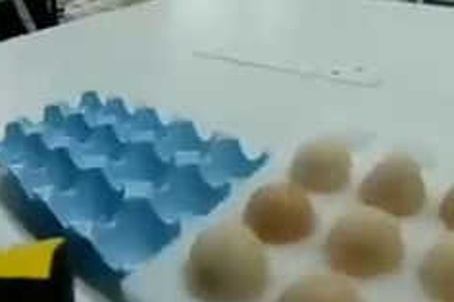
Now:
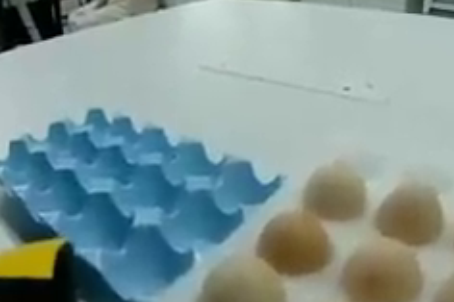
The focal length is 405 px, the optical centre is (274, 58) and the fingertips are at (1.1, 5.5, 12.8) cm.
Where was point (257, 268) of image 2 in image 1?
[242, 237]
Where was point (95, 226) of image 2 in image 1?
[87, 200]
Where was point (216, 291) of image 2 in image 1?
[201, 258]
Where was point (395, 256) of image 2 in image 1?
[377, 226]
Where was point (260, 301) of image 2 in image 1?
[244, 267]
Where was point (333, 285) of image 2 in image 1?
[316, 253]
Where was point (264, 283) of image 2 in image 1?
[248, 251]
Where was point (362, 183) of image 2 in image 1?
[347, 158]
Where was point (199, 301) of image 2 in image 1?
[185, 268]
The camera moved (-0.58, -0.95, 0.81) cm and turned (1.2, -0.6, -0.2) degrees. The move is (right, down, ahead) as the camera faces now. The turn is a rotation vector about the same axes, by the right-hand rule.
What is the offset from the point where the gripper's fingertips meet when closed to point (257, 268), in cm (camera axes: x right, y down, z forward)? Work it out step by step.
Same point in image 1: (242, 237)
Lens distortion: too large to triangulate
Depth by eye ≈ 16.6 cm
Right of the camera ≈ -0.8 cm
Down from the camera ≈ 9.5 cm
Offset = (right, down, depth) − fingertips = (-0.8, 9.5, 16.6) − (1.1, 5.5, 12.8) = (-1.9, 4.0, 3.8) cm
If I closed now, would that point be between the fingertips? no
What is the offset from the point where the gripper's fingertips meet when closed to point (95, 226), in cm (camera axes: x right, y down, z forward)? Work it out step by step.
Same point in image 1: (87, 200)
Lens distortion: too large to triangulate
Depth by eye ≈ 22.8 cm
Right of the camera ≈ -11.7 cm
Down from the camera ≈ 10.9 cm
Offset = (right, down, depth) − fingertips = (-11.7, 10.9, 22.8) − (1.1, 5.5, 12.8) = (-12.8, 5.4, 10.0) cm
If I closed now, would that point be between the fingertips? no
